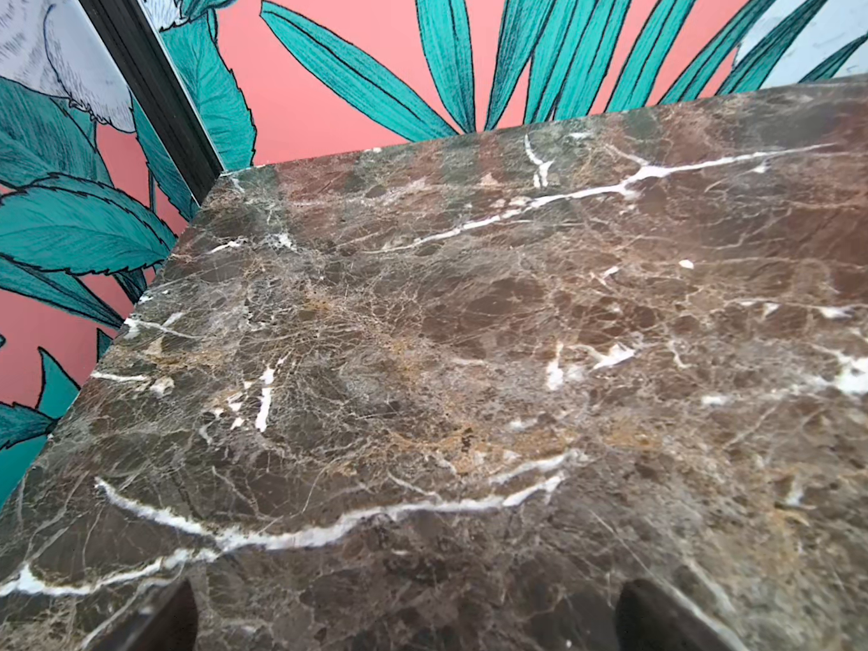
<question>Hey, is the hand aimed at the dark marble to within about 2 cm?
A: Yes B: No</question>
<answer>B: No</answer>
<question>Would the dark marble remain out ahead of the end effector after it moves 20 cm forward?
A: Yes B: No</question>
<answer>B: No</answer>
